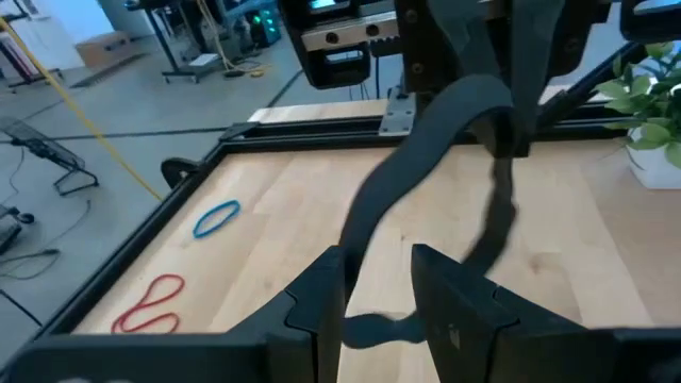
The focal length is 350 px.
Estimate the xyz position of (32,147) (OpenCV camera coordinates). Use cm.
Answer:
(-208.7, -32.2, 229.2)

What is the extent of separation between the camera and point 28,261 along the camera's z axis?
196.3 cm

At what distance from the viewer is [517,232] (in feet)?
1.162

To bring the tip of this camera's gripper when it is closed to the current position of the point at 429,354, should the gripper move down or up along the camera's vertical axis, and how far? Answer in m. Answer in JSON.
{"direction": "down", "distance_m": 0.109}

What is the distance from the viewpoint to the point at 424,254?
3.77 inches

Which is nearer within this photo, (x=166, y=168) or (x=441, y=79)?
(x=441, y=79)

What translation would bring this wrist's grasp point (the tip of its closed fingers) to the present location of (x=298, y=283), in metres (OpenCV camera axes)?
(-0.020, 0.001, -0.032)

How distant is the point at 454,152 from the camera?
48.9 centimetres

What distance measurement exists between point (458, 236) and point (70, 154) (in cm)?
294.9

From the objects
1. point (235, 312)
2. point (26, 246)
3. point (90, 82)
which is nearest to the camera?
point (235, 312)

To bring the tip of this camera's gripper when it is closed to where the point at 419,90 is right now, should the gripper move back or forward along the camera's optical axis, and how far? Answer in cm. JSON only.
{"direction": "forward", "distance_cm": 5.7}

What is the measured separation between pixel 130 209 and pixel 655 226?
8.199 ft

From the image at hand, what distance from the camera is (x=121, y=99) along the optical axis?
4206 mm

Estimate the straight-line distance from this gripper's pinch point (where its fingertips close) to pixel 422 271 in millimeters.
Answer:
20

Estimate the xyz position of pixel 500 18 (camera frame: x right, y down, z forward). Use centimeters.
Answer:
(6.5, -7.3, 14.2)

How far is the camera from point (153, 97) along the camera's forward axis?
3.992 m

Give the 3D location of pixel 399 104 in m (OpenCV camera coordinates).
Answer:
(0.096, -0.155, 0.589)

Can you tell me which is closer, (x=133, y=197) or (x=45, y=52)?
(x=133, y=197)

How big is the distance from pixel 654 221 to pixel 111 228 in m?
2.443

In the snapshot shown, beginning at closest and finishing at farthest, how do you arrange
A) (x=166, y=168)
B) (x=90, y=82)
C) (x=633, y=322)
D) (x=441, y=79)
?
(x=441, y=79), (x=633, y=322), (x=166, y=168), (x=90, y=82)

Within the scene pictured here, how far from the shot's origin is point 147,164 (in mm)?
2662

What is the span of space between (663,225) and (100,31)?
711.3 centimetres

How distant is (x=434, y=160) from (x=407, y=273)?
0.269 m

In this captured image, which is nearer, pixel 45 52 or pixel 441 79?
pixel 441 79

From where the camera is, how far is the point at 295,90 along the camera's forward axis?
3272 mm

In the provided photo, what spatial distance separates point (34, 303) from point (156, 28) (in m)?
3.555

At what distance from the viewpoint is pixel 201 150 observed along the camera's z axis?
2659 millimetres
